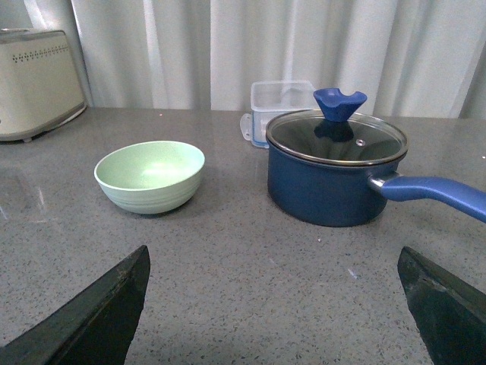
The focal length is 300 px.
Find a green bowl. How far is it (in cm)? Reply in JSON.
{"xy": [149, 175], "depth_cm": 43.6}
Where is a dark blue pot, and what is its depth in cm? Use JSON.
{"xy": [336, 168], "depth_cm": 31.2}
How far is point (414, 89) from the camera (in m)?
0.702
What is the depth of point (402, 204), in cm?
39.9
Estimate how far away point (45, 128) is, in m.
0.614
